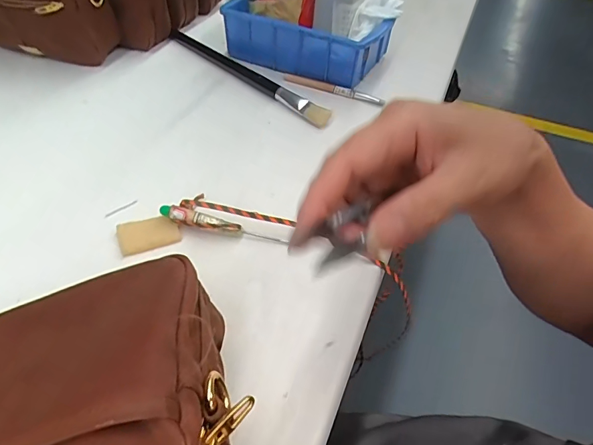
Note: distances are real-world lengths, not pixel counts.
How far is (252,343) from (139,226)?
139 mm

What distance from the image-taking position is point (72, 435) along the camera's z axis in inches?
5.48

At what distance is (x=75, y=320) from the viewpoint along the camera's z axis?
0.187 metres

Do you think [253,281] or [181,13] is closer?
[253,281]

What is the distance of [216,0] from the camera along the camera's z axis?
69.5cm

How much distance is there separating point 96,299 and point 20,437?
0.210ft

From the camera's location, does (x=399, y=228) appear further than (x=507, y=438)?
No

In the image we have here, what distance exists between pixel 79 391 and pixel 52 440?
0.017 m

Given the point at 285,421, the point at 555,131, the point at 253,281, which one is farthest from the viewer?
the point at 555,131

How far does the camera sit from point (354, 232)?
0.659ft

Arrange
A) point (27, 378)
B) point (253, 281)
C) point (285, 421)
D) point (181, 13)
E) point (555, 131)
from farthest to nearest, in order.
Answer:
point (555, 131) → point (181, 13) → point (253, 281) → point (285, 421) → point (27, 378)

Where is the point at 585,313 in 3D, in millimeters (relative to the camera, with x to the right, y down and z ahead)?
(225, 71, 331)

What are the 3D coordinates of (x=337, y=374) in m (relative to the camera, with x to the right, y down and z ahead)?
(0.027, 0.099, 0.277)

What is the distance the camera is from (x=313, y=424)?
0.255 meters

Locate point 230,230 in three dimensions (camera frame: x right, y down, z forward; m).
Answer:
(-0.054, 0.007, 0.346)

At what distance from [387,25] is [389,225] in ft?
1.348

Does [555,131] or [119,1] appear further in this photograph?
[555,131]

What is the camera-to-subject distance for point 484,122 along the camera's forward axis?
21.0 cm

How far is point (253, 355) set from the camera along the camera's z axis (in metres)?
0.281

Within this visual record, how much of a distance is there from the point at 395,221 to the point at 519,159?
0.078 meters

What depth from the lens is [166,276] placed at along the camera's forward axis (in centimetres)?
20.2

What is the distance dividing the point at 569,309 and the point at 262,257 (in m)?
0.245

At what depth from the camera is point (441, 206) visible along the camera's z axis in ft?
0.612
